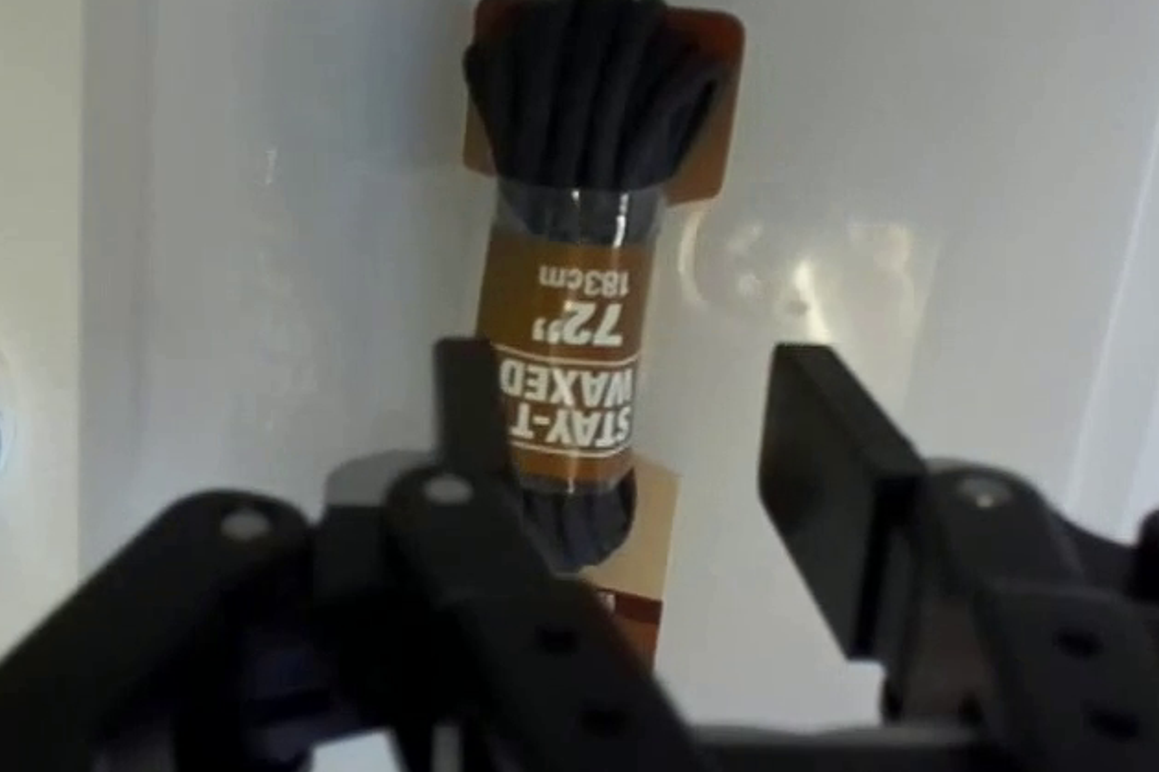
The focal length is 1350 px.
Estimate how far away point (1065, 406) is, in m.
0.25
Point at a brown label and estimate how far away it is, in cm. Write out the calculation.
Position in the image: (564, 292)
Endpoints: (545, 481), (568, 244)
Span in the image = √((568 − 545)² + (481 − 244)²) = 238 px
Real span ≈ 4.3 cm
Depth = focal length × real span / span in the image = 1350 × 4.3 / 238 = 24.4 cm
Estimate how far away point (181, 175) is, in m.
0.29
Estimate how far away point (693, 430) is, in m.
0.27
